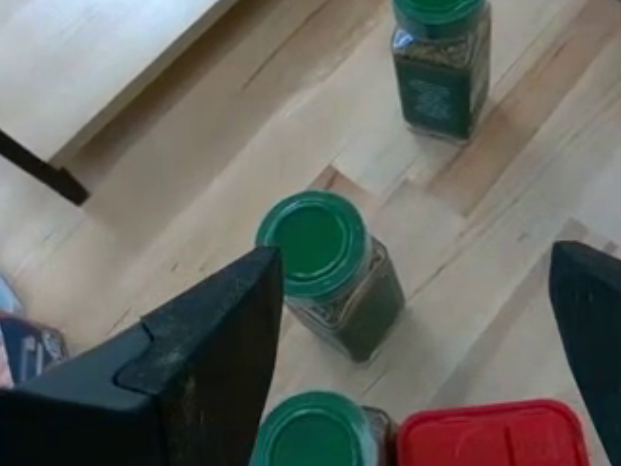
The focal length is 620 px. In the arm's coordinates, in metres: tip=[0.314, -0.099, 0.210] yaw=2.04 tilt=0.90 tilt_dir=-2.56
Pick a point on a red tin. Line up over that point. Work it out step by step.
Red tin: at (500, 455)
Where the gripper would land: (434, 407)
Gap right in the picture ≈ 0.022 m
Gap up in the picture ≈ -0.017 m
Picture right, in the arm's axes = (cos(yaw), sin(yaw)) = (cos(2.04), sin(2.04)) = (-0.452, 0.892)
Picture up, in the arm's axes = (-sin(yaw), cos(yaw)) = (-0.892, -0.452)
Move = gap right × picture right + gap up × picture up = 0.022 × (-0.452, 0.892) + (-0.017) × (-0.892, -0.452) = (0.005, 0.027) m
Target = tip + move = (0.314, -0.099) + (0.005, 0.027) = (0.319, -0.072) m
Distance to move = √(0.005² + 0.027²) = 0.027 m
Already lined up (within 0.02 m)? 0.027 ≥ 0.02, so no
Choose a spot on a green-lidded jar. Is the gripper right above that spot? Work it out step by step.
Green-lidded jar: at (313, 455)
Where the gripper would land: (434, 407)
Gap right in the picture ≈ -0.039 m
Gap up in the picture ≈ -0.018 m
Picture right, in the arm's axes = (cos(yaw), sin(yaw)) = (cos(2.04), sin(2.04)) = (-0.452, 0.892)
Picture up, in the arm's axes = (-sin(yaw), cos(yaw)) = (-0.892, -0.452)
Move = gap right × picture right + gap up × picture up = -0.039 × (-0.452, 0.892) + (-0.018) × (-0.892, -0.452) = (0.034, -0.027) m
Target = tip + move = (0.314, -0.099) + (0.034, -0.027) = (0.348, -0.126) m
Distance to move = √(0.034² + (-0.027)²) = 0.043 m
Lined up (within 0.02 m)? 0.043 ≥ 0.02, so no
